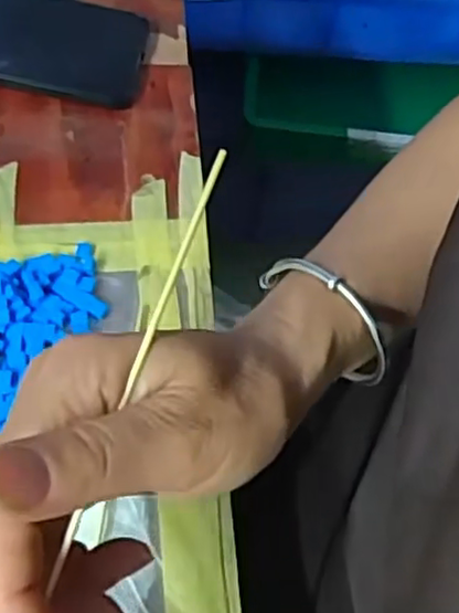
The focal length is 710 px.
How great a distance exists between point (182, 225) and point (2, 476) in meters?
0.222

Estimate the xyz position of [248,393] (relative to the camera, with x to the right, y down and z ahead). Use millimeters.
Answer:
(6, 25, 217)

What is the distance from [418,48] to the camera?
924mm

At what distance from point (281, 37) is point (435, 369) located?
75.6cm

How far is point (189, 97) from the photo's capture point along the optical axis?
421mm

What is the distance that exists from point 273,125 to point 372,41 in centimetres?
19.4

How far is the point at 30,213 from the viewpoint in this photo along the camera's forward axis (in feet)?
1.212

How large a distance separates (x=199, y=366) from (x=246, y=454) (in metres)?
0.028

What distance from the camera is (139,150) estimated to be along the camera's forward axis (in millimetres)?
393

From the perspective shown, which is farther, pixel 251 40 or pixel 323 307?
pixel 251 40

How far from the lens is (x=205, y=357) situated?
212 mm

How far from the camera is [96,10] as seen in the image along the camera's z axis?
434 mm

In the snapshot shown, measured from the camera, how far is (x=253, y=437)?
0.213 m

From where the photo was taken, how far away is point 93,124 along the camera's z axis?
0.404m

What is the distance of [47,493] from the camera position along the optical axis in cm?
17.4

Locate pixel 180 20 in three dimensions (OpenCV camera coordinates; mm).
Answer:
(-34, -195, 461)

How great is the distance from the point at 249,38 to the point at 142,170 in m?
0.573

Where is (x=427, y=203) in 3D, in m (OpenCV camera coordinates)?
(0.089, -0.047, 0.314)

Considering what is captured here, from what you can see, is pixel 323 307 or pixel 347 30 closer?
pixel 323 307

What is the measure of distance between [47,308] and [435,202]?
7.26 inches
